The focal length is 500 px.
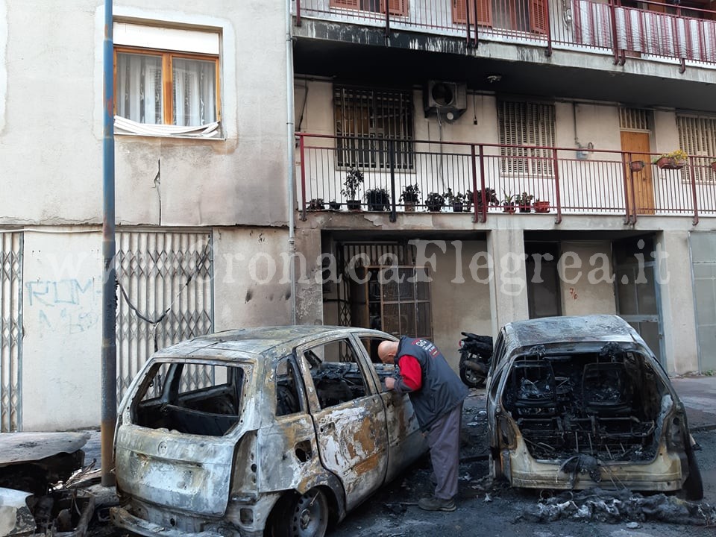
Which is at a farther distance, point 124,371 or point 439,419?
point 124,371

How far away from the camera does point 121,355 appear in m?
7.06

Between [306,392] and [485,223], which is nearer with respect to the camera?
[306,392]

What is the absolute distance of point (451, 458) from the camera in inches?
166

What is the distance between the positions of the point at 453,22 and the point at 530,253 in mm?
5103

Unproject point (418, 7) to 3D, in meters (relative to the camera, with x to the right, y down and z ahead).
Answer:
(1.14, -4.95, 9.54)

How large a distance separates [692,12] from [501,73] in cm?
671

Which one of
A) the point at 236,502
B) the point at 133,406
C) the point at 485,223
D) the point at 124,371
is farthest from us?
the point at 485,223

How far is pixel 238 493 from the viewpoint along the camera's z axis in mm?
3129

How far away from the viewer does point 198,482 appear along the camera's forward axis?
318cm

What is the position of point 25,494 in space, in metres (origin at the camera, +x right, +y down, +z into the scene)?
(-2.00, 1.36, 3.03)

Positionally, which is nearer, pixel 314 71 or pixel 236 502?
pixel 236 502

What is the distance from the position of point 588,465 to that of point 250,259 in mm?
5156

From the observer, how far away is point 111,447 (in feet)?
14.1

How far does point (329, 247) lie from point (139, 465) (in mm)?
5870

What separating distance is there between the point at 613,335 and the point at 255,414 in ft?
10.5

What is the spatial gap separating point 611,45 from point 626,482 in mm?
9179

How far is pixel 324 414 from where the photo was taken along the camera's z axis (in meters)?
3.64

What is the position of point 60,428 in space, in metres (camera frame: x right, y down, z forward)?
(-3.97, 2.13, 6.71)

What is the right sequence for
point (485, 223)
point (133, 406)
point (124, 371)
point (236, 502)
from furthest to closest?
point (485, 223) > point (124, 371) > point (133, 406) > point (236, 502)

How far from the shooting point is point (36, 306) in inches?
265

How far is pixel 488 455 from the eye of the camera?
519 centimetres

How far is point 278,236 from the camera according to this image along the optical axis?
7.64 m
